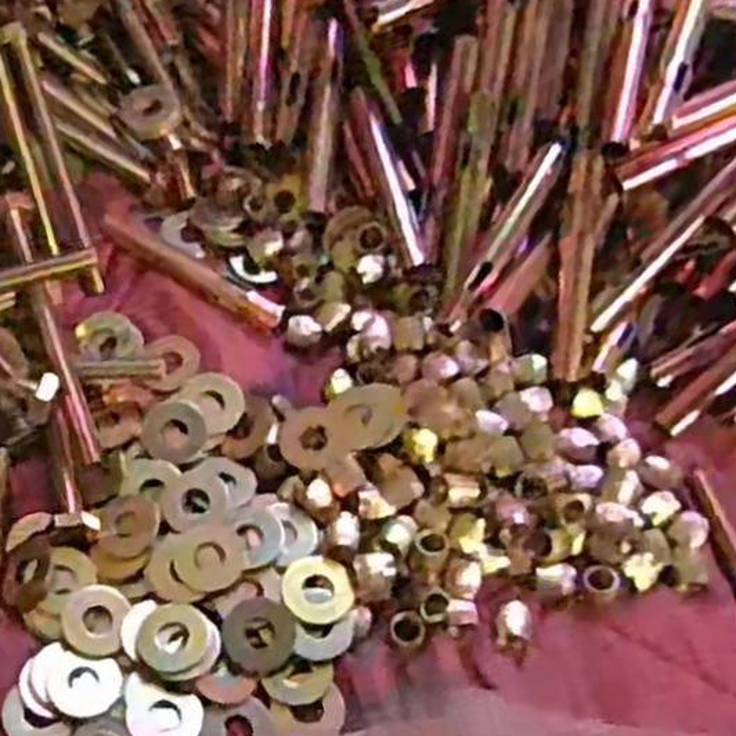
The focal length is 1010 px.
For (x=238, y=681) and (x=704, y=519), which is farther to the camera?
(x=704, y=519)

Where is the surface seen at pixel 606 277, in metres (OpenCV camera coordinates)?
(0.087, -0.032, 0.418)

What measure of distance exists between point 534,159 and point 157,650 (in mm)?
232

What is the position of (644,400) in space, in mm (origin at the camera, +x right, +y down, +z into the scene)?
(101, 14, 411)

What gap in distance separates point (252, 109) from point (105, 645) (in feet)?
0.748

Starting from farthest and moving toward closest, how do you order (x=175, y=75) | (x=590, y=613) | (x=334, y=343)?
(x=175, y=75)
(x=334, y=343)
(x=590, y=613)

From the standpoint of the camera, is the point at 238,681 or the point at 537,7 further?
the point at 537,7

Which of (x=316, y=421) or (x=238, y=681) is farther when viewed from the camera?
(x=316, y=421)

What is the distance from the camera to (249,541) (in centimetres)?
34.6

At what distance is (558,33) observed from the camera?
0.420 m

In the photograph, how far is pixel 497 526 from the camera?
36.3 centimetres

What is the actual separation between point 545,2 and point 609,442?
166 millimetres

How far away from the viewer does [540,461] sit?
37.7 cm

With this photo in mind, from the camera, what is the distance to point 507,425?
37.4 centimetres

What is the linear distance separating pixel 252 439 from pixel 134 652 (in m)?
0.092

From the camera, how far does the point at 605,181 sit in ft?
1.352

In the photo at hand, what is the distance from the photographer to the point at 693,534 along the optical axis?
1.248ft

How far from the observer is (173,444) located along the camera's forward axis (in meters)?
0.363

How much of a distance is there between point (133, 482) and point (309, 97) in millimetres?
178

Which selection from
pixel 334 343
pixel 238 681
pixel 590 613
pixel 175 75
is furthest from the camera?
pixel 175 75

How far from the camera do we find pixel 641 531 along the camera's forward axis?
378 mm

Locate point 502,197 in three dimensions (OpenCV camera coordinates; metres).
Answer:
(0.048, -0.063, 0.410)

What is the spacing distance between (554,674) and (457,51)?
235 mm
